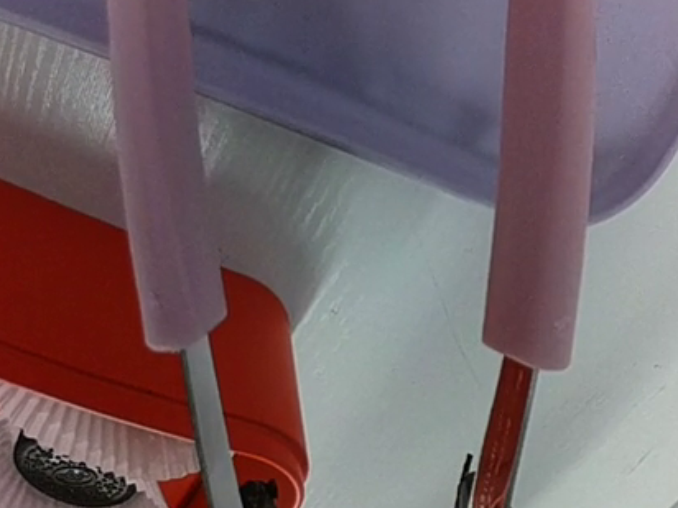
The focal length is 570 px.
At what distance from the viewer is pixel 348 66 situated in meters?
0.13

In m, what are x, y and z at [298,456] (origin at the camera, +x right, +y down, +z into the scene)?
(-0.009, 0.045, 0.120)

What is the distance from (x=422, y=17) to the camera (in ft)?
0.40

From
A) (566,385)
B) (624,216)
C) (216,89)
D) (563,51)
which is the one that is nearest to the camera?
(563,51)

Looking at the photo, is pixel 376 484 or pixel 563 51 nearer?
pixel 563 51

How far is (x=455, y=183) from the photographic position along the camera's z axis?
13.6cm

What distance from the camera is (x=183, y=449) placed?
164 mm

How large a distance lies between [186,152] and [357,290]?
108mm

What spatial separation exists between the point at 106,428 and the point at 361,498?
0.395 ft

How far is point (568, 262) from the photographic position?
0.06 metres

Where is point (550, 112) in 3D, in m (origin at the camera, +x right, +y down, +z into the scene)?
(0.024, -0.016, 0.059)

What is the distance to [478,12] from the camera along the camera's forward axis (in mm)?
122

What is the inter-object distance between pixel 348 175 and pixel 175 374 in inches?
2.60

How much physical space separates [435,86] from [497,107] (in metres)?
0.02

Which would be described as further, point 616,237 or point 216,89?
point 616,237

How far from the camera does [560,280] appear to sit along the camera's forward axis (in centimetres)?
6.0

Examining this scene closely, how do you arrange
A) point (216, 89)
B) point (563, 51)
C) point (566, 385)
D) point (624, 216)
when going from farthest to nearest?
point (566, 385)
point (624, 216)
point (216, 89)
point (563, 51)

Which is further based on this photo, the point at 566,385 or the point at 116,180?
the point at 566,385

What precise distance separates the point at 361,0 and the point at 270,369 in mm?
88

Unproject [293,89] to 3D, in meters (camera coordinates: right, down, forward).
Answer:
(-0.010, -0.037, 0.125)

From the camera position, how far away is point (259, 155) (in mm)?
138

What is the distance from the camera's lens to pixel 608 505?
0.938 ft
